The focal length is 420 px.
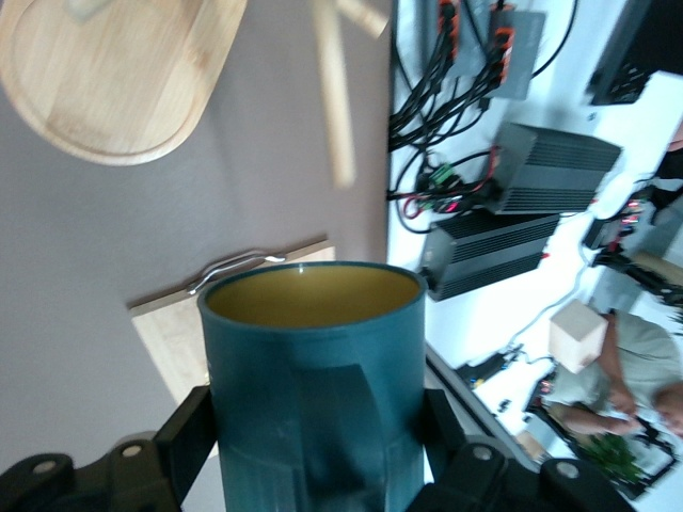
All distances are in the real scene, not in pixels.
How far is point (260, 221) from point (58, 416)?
12.77 inches

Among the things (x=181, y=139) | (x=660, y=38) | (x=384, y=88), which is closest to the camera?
(x=181, y=139)

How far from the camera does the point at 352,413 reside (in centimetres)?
10.4

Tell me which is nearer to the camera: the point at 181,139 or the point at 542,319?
the point at 181,139

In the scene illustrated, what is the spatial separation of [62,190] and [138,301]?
0.463 ft

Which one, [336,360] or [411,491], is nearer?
[336,360]

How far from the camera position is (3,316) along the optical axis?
0.377m

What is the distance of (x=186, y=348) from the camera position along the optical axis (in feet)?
1.599

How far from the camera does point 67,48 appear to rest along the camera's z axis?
28.8 centimetres

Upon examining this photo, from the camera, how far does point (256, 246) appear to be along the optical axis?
476 mm

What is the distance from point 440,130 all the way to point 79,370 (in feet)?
1.637

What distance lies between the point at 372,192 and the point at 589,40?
0.380 metres

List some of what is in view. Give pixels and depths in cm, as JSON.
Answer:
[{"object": "cup", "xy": [315, 373], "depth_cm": 10.3}, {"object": "cutting board", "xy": [172, 341], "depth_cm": 47.2}]

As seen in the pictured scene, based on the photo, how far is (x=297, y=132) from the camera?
42.1cm

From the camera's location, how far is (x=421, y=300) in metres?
0.123

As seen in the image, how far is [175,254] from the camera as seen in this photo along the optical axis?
1.411ft

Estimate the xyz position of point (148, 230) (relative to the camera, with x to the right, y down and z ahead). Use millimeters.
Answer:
(-191, -29, 401)

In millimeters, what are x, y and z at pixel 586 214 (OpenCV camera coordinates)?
(508, -96, 865)
